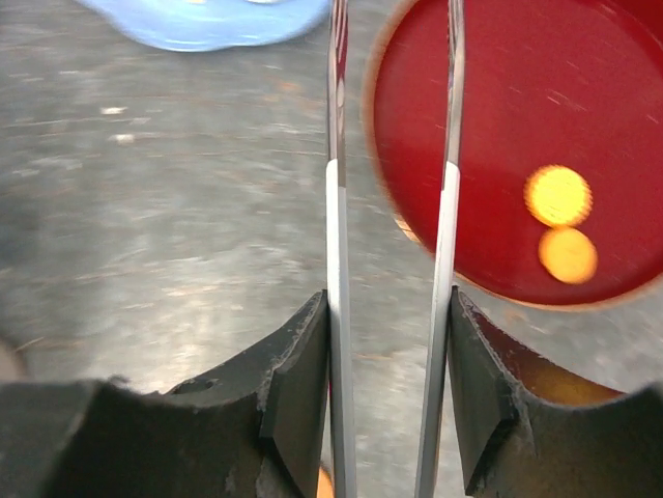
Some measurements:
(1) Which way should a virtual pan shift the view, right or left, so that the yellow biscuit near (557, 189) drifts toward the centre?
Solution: right
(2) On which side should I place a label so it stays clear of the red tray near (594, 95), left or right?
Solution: left
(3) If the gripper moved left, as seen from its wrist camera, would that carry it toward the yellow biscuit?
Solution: no
